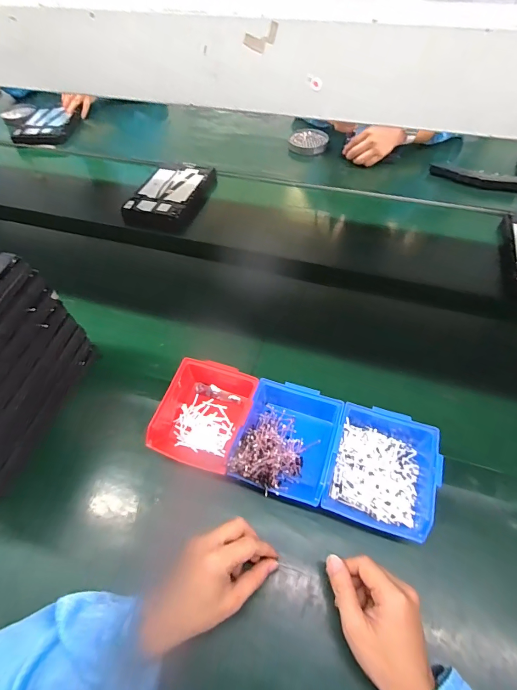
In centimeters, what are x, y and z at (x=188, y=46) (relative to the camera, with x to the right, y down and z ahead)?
(-4.3, -18.4, 22.4)

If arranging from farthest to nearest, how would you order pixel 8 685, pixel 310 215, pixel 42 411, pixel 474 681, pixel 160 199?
pixel 310 215
pixel 160 199
pixel 42 411
pixel 474 681
pixel 8 685

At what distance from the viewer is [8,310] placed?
0.431m

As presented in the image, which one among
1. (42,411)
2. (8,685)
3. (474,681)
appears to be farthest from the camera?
(42,411)

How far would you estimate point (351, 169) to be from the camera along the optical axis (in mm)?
975

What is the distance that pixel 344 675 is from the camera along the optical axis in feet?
1.250

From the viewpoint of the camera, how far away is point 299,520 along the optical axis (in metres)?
0.477

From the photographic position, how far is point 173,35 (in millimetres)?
222

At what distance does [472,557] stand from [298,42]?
0.531 metres

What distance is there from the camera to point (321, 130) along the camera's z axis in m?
1.054

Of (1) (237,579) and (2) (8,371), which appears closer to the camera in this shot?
(1) (237,579)

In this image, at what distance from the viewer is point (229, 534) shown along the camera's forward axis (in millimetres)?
405

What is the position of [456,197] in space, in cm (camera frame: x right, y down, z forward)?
(52.3, -38.9, 95.7)

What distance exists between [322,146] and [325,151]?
17mm

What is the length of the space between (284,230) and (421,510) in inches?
38.80

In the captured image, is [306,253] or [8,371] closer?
[8,371]

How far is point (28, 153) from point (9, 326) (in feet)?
3.059

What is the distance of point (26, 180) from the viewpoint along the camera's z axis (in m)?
1.390

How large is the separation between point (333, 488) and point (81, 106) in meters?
1.332

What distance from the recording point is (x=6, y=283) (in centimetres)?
42.8

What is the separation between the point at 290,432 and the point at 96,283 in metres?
1.133

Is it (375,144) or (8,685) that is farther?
(375,144)

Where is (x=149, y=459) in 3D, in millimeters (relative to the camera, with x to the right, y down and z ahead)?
(-159, 166, 529)
